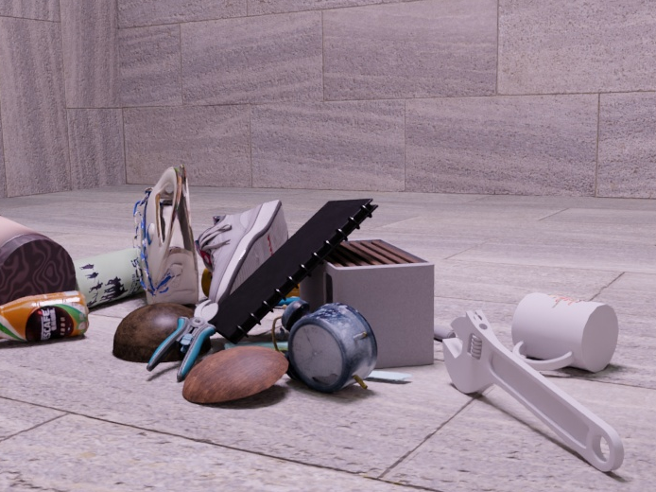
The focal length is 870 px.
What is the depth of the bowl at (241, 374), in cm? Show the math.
Edge pixels: (182, 391), (288, 361)
Physical size ≈ 11.4 cm
Size in the image = sqrt((288 - 182)^2 + (391 - 361)^2) = 110 px
Distance = focal length * physical size / size in the image = 870 * 11.4 / 110 = 90.2 cm
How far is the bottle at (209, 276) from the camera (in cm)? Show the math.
Edge pixels: (200, 279), (299, 297)
Physical size ≈ 15.4 cm
Size in the image = sqrt((299 - 200)^2 + (297 - 279)^2) = 101 px
Distance = focal length * physical size / size in the image = 870 * 15.4 / 101 = 132.7 cm
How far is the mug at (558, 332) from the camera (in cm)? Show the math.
Edge pixels: (511, 332), (618, 332)
Physical size ≈ 11.9 cm
Size in the image = 618 - 511 = 107 px
Distance = focal length * physical size / size in the image = 870 * 11.9 / 107 = 96.8 cm
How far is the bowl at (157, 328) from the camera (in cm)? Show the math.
Edge pixels: (112, 353), (182, 353)
Physical size ≈ 8.6 cm
Size in the image = 182 - 112 = 70 px
Distance = focal length * physical size / size in the image = 870 * 8.6 / 70 = 106.9 cm
